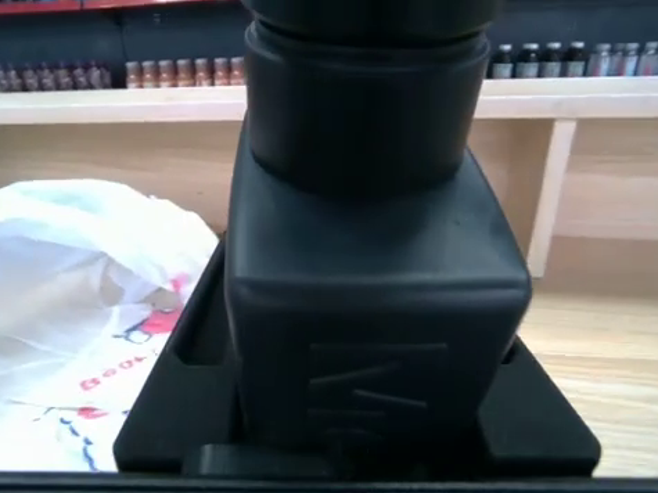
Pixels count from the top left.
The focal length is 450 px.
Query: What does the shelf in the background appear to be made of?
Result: Light-coloured wood
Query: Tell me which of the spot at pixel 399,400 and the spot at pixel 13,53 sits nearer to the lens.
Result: the spot at pixel 399,400
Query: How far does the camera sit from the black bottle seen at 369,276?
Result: 0.054 meters
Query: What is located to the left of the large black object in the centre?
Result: A white bag with red and blue printing is to the left of the large black object.
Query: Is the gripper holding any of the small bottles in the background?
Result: No, the gripper is not holding any of the small bottles.
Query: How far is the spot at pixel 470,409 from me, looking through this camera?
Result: 0.068 meters
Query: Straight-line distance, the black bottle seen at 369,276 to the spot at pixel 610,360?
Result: 0.392 meters
